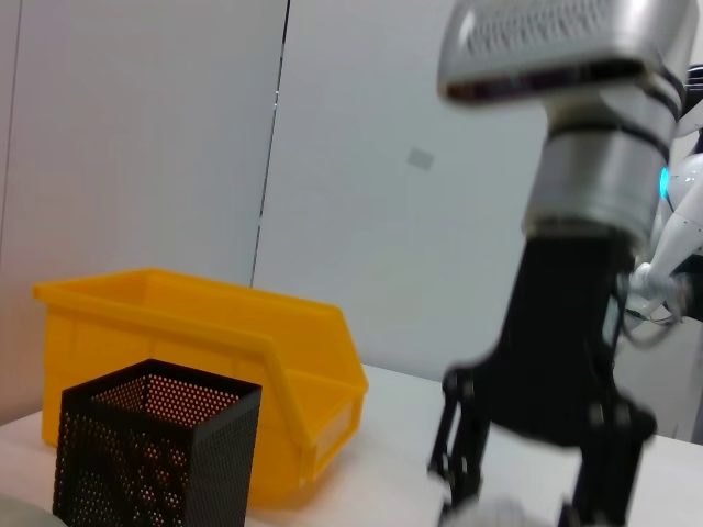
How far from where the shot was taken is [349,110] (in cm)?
82.3

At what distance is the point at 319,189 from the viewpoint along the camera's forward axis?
0.843m

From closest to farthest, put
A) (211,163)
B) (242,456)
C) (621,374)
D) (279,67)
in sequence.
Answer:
(242,456) < (211,163) < (279,67) < (621,374)

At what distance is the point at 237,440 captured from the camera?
33.4 centimetres

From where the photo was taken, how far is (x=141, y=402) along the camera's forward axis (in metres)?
0.373

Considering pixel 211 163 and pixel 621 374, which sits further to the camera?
pixel 621 374

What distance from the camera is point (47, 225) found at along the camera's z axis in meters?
0.538

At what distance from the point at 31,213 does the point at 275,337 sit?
0.212 metres

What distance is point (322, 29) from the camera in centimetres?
82.3

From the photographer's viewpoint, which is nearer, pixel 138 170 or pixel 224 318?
pixel 224 318

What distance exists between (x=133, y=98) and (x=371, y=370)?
412 millimetres

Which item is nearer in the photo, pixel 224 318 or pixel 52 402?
pixel 52 402

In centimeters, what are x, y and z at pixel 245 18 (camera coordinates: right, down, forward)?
(-11.0, -27.7, 75.1)

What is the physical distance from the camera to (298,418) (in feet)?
1.365

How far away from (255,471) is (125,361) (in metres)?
0.114

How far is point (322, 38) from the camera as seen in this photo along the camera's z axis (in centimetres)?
82.4

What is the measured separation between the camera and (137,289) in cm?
56.8

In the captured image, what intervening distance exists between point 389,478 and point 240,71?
1.570 feet

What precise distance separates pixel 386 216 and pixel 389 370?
192mm

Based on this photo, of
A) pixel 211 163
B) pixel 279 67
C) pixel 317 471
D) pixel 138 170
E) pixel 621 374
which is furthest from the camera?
pixel 621 374

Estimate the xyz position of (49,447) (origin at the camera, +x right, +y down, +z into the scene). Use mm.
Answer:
(-214, 132, 491)

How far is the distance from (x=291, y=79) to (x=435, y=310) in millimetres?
339

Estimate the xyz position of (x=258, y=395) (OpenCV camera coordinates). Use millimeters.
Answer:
(-44, 68, 348)
